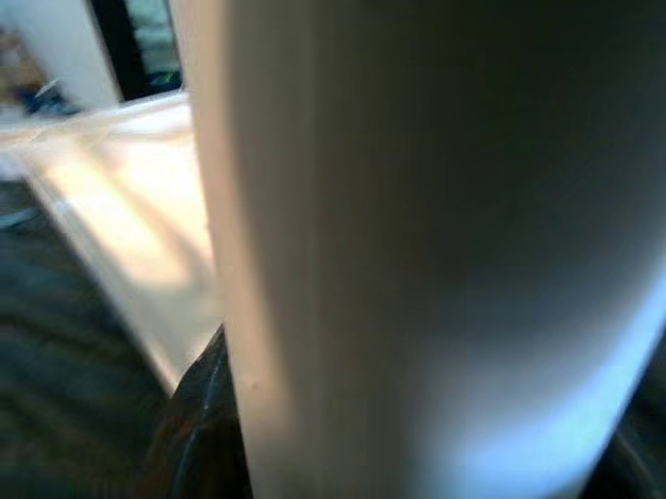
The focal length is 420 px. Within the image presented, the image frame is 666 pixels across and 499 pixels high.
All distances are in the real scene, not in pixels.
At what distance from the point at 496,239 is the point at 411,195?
0.038 feet

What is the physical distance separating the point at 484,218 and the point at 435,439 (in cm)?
3.4

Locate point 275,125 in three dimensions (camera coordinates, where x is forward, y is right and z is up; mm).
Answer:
(49, -7, 14)

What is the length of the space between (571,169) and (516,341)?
0.023 meters

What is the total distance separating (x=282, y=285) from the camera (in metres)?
0.055

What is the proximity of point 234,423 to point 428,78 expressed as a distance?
0.176 feet

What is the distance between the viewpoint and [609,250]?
0.052 m

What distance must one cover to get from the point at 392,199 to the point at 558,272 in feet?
0.076

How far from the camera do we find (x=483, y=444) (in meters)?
0.061

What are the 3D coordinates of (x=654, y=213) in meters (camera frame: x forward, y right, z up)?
(0.051, 0.039, 0.004)

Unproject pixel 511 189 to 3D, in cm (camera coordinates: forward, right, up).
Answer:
(4.6, 2.0, 0.6)

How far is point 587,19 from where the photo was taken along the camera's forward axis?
0.137ft

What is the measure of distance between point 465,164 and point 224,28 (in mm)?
31

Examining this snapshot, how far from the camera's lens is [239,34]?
0.046 m

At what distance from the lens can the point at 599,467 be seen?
0.064 meters

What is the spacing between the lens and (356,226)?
4.9cm

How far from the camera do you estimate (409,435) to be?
60 mm

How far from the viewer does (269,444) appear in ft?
0.200
